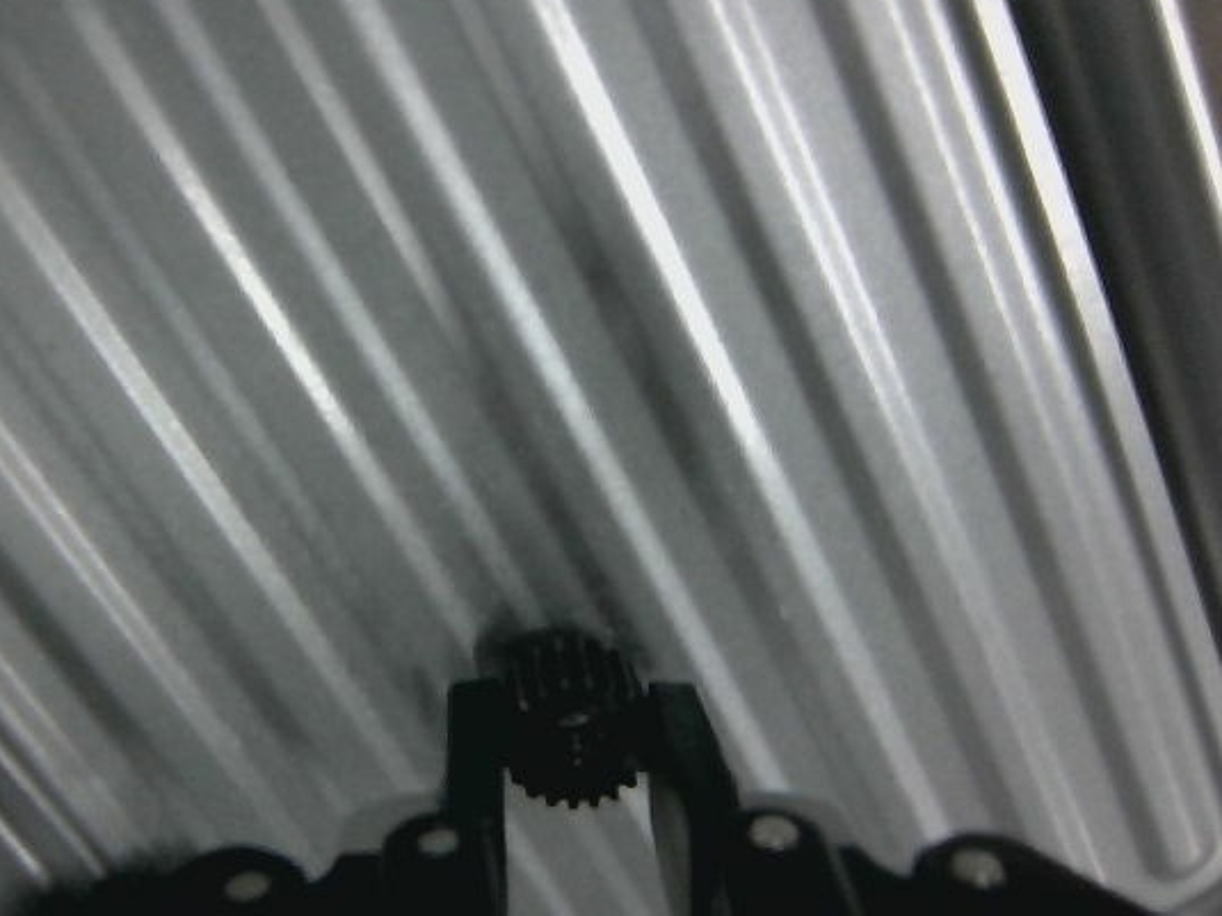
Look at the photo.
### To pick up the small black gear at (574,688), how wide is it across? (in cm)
1.7 centimeters

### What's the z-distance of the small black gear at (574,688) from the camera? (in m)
0.148 meters

